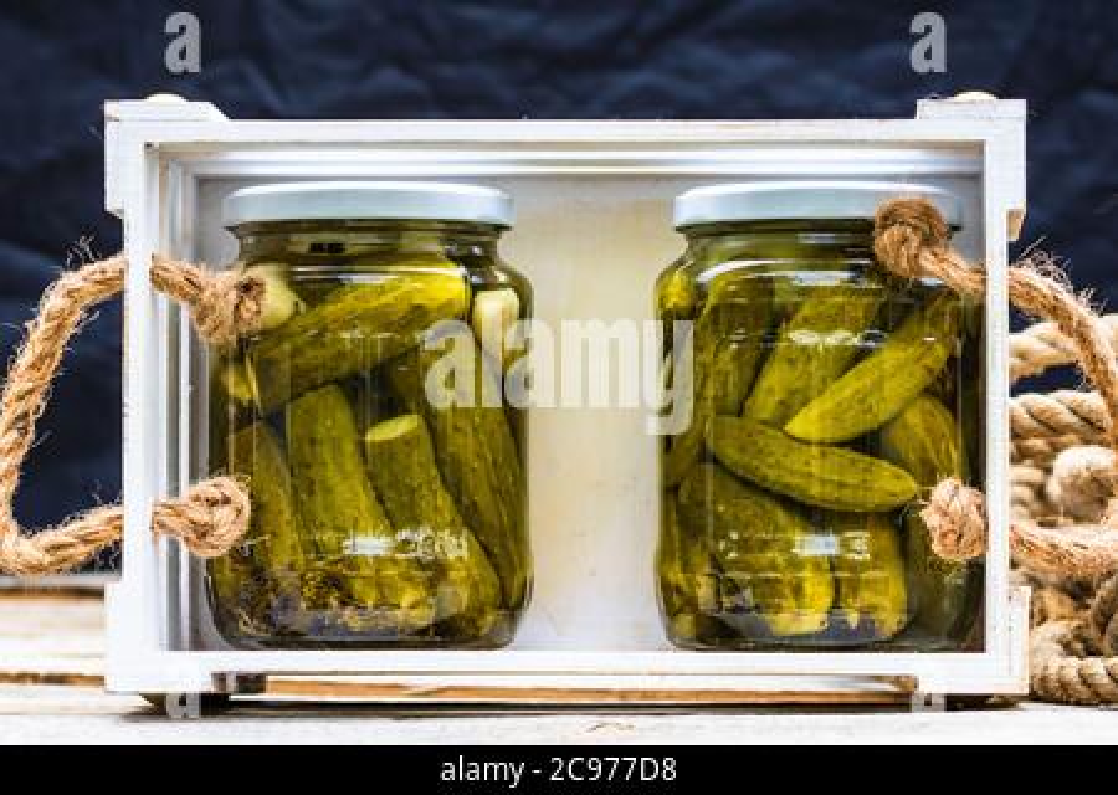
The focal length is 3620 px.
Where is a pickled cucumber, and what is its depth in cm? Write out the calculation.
Position in the image: (473, 453)
Opposite edges: (433, 351), (525, 597)
Apparent span = √((525 − 433)² + (597 − 351)²) = 263 px
Real span ≈ 7.8 cm
Depth = focal length × real span / apparent span = 3620 × 7.8 / 263 = 107.4 cm
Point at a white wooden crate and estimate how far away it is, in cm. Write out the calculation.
Position in the image: (570, 453)
Opposite edges: (130, 378), (1002, 386)
Apparent span = √((1002 − 130)² + (386 − 378)²) = 872 px
Real span ≈ 26.7 cm
Depth = focal length × real span / apparent span = 3620 × 26.7 / 872 = 110.8 cm
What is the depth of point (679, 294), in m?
1.09
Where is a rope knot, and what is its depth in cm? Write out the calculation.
Position in the image: (212, 299)
Opposite edges: (152, 264), (259, 324)
Apparent span = √((259 − 152)² + (324 − 264)²) = 123 px
Real span ≈ 3.6 cm
Depth = focal length × real span / apparent span = 3620 × 3.6 / 123 = 106.0 cm
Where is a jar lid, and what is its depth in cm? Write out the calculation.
Position in the image: (368, 202)
Opposite edges: (224, 202), (510, 202)
Apparent span = 510 − 224 = 286 px
Real span ≈ 8.4 cm
Depth = focal length × real span / apparent span = 3620 × 8.4 / 286 = 106.3 cm
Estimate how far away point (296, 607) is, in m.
1.06
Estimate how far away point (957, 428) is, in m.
1.07
